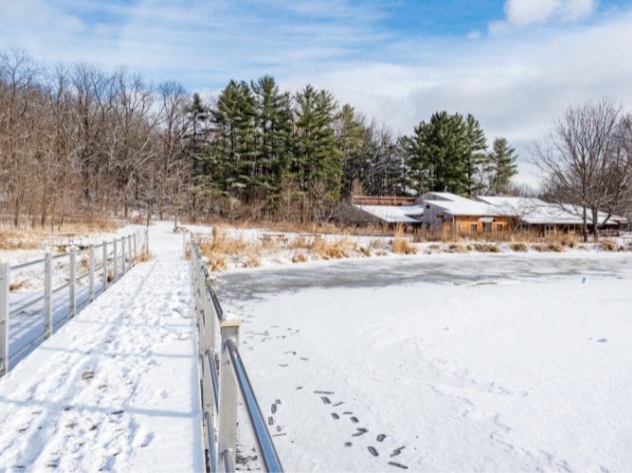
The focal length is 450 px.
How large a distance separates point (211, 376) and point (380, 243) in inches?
773

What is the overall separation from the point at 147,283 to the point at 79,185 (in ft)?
87.0

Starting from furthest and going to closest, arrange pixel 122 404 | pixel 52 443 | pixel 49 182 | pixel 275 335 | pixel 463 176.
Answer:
pixel 463 176
pixel 49 182
pixel 275 335
pixel 122 404
pixel 52 443

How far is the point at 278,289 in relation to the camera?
11.0 metres

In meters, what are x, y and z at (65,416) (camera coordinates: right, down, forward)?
(-1.74, 1.25, 3.10)

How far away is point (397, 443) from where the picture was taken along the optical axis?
11.3 ft

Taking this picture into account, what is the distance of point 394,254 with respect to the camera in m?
21.0

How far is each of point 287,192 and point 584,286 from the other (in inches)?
1162

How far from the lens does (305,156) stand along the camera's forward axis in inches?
1693

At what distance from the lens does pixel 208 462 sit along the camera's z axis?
2710 mm

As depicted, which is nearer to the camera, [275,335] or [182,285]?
[275,335]

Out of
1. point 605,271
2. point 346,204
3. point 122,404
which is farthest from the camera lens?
point 346,204

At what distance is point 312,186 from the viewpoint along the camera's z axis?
1662 inches

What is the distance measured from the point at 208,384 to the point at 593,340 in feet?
18.7

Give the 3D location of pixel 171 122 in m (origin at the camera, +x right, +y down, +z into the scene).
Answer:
(-14.10, -11.10, 43.33)

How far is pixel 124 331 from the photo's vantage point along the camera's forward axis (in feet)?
18.0

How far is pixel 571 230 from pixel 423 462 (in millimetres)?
40502

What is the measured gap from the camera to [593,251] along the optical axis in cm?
2474

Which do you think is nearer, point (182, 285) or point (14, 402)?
point (14, 402)

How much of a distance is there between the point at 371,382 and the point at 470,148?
51.3 m

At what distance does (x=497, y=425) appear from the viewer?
3.75m

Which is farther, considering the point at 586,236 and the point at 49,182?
the point at 586,236

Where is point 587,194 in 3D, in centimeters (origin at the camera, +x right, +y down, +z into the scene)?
(1984, -308, 3255)
